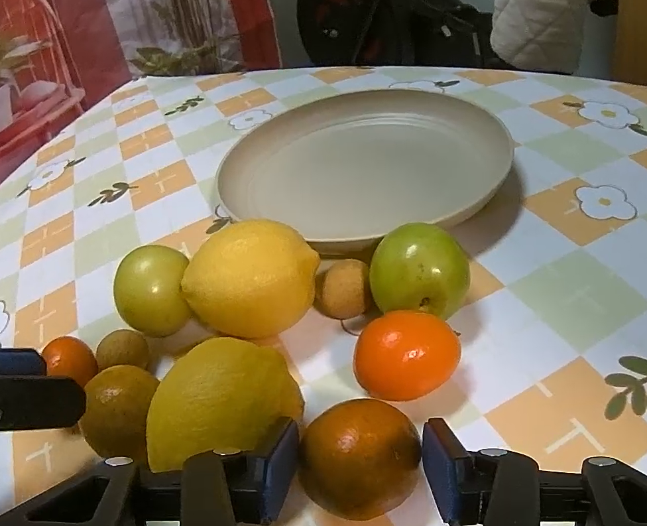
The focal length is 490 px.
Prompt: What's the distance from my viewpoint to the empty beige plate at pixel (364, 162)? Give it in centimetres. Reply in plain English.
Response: It's about 35.1 centimeters away.

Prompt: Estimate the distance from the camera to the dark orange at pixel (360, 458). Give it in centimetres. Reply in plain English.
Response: Looks like 14.4 centimeters.

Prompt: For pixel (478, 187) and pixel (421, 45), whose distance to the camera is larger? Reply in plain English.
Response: Pixel (421, 45) is the more distant one.

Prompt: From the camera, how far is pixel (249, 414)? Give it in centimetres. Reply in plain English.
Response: Close to 16.4 centimeters.

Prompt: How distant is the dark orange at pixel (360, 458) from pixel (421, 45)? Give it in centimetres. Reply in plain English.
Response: About 128.2 centimeters.

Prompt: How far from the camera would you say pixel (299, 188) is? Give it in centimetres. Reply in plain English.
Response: Its depth is about 34.0 centimeters.

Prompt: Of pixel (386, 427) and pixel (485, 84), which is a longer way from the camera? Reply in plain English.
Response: Pixel (485, 84) sits farther back.

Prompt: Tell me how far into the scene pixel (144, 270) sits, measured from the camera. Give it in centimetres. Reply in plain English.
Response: The camera is 24.5 centimeters from pixel (144, 270).

